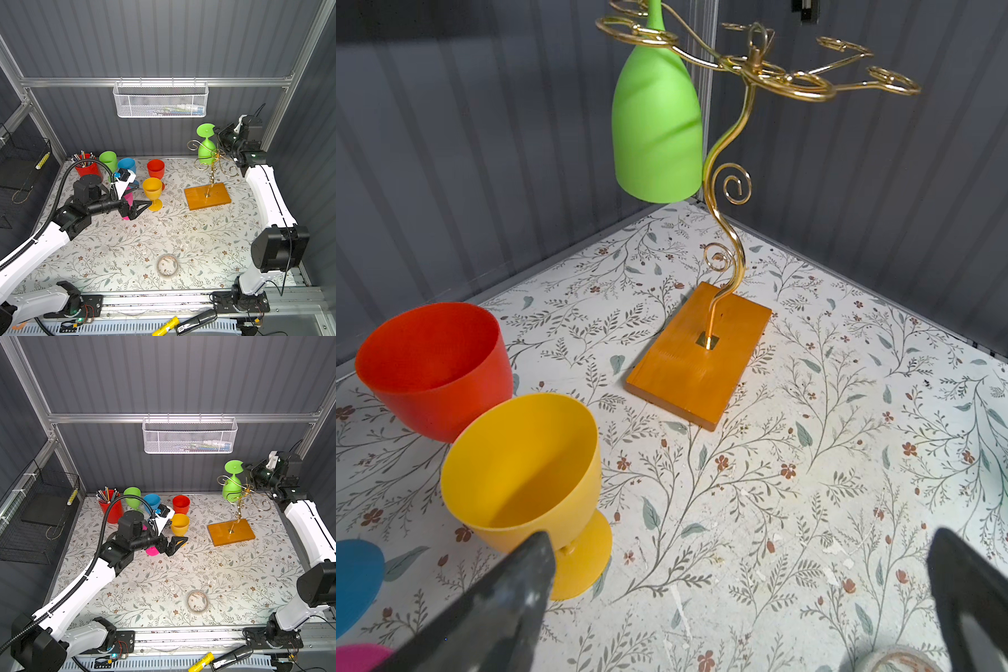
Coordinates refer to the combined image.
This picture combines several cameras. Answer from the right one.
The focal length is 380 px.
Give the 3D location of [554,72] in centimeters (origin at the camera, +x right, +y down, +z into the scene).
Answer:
(-15.1, -32.9, 54.2)

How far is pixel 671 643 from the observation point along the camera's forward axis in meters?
0.32

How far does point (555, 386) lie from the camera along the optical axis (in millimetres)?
485

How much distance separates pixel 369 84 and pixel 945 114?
2.257ft

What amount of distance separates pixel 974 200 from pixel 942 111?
135 millimetres

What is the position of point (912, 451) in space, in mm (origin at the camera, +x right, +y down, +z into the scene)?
(299, 134, 421)

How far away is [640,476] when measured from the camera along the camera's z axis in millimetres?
408

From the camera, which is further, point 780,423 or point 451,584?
point 780,423

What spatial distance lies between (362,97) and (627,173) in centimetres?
27.3

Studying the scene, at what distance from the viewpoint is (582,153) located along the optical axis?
63.3cm

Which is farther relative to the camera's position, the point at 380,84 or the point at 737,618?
the point at 380,84

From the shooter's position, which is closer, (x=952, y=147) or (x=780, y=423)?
(x=780, y=423)

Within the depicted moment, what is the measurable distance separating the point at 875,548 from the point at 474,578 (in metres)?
0.37

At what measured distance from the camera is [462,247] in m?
0.57

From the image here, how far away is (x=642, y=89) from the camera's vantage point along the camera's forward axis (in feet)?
1.03

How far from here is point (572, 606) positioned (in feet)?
1.10

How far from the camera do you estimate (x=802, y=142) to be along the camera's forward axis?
65.4cm
